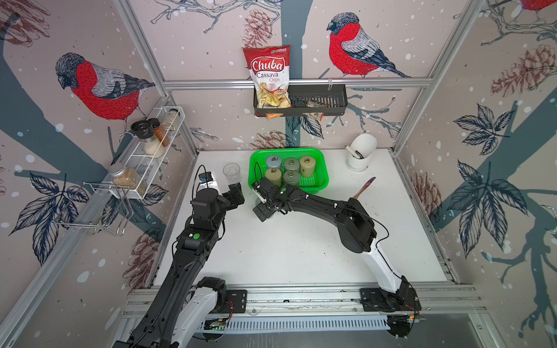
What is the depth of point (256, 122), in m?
1.15
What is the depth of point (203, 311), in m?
0.57
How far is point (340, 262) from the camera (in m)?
0.83
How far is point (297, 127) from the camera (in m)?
1.18
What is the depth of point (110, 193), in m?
0.64
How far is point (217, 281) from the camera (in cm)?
67.2
